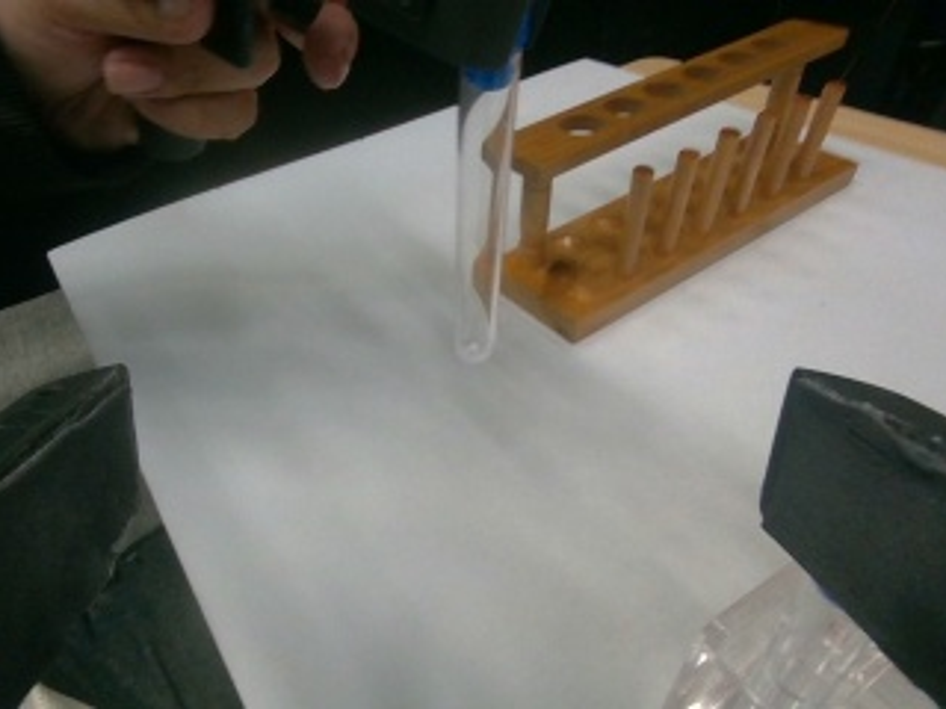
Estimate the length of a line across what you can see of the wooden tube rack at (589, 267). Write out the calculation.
True span ≈ 10.5 cm
Edges: (631, 86), (727, 253)
Span in the image = √((727 − 631)² + (253 − 86)²) = 193 px
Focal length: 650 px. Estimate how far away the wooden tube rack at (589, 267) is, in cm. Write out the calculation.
Distance = focal length × true span ÷ span in the image = 650 × 10.5 ÷ 193 = 35.4 cm
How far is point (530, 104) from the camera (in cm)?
54.1
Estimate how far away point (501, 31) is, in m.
0.13
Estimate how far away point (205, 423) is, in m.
0.30
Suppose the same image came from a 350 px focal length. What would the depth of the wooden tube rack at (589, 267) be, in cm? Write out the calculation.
Distance = focal length × true span ÷ span in the image = 350 × 10.5 ÷ 193 = 19.0 cm
